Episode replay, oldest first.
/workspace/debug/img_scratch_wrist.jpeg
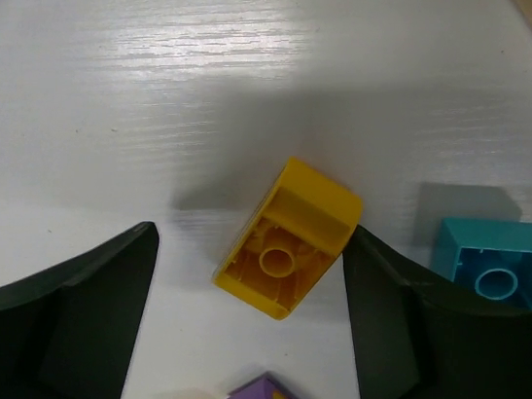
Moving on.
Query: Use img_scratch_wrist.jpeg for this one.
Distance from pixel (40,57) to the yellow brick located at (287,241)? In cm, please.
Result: 11.6
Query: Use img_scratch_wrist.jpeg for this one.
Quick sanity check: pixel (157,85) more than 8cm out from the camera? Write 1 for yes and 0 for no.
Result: 1
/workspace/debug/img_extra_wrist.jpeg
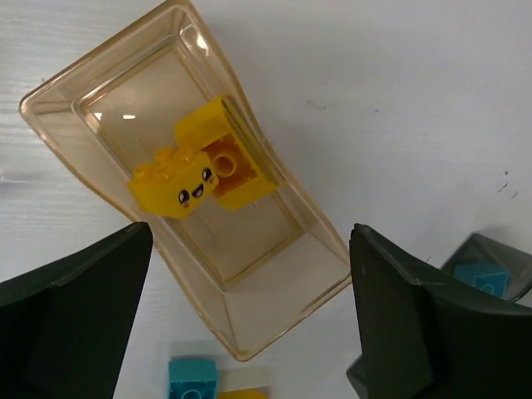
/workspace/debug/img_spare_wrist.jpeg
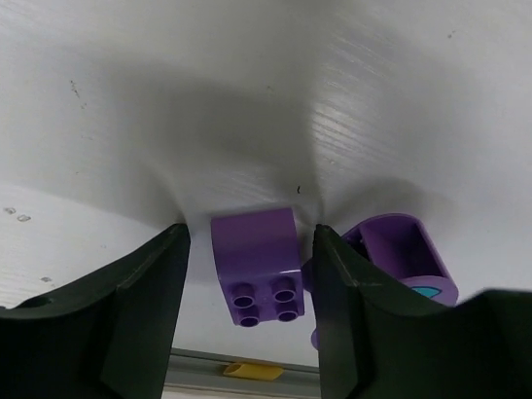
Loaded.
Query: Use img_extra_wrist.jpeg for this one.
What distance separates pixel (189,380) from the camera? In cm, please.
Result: 24.2
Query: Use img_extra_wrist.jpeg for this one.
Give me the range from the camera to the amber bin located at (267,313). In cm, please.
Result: 21.4
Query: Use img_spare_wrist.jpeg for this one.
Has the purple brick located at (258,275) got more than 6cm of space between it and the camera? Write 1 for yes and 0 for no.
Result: 1
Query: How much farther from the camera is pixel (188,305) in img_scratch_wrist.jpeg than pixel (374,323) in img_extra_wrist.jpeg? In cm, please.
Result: 7.1
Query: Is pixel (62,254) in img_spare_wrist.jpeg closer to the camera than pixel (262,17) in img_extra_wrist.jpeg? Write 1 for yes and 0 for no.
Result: 1
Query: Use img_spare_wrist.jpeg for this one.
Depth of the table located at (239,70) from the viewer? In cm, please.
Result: 10.5
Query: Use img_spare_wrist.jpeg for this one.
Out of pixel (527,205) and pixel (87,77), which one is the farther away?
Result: pixel (527,205)
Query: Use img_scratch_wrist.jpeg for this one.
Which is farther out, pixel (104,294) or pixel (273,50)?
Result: pixel (273,50)
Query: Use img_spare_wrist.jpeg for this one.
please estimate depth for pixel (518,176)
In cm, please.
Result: 14.7
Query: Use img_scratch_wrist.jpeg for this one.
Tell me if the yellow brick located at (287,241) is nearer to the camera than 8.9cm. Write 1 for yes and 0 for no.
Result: 0
